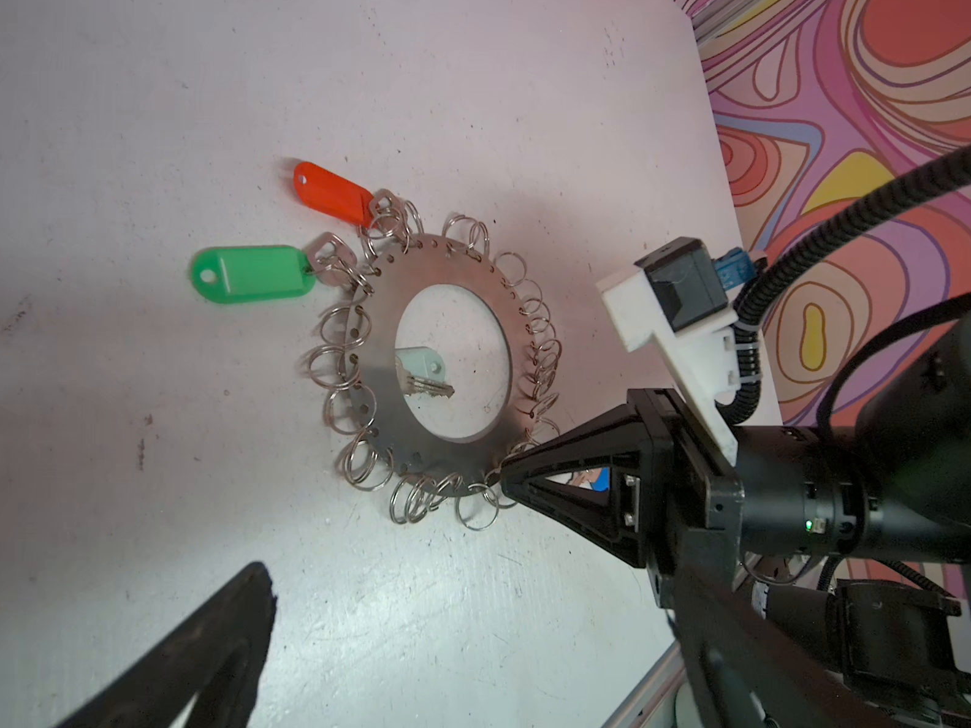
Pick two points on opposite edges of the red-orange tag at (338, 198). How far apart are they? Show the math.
True span ≈ 4.0 cm
Edges: (293, 177), (371, 214)
Apparent span = √((371 − 293)² + (214 − 177)²) = 86 px
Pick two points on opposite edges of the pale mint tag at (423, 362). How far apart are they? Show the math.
True span ≈ 2.9 cm
Edges: (396, 355), (445, 368)
Apparent span = √((445 − 396)² + (368 − 355)²) = 51 px
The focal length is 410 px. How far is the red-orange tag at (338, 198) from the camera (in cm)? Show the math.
Depth = focal length × true span ÷ apparent span = 410 × 4.0 ÷ 86 = 19.1 cm
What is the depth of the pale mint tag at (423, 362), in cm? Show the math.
Depth = focal length × true span ÷ apparent span = 410 × 2.9 ÷ 51 = 23.3 cm
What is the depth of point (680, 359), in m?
0.171
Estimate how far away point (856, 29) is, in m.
0.572
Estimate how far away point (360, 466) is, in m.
0.195
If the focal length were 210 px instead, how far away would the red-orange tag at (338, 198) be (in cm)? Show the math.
Depth = focal length × true span ÷ apparent span = 210 × 4.0 ÷ 86 = 9.8 cm
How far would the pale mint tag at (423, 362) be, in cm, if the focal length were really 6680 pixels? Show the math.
Depth = focal length × true span ÷ apparent span = 6680 × 2.9 ÷ 51 = 379.8 cm
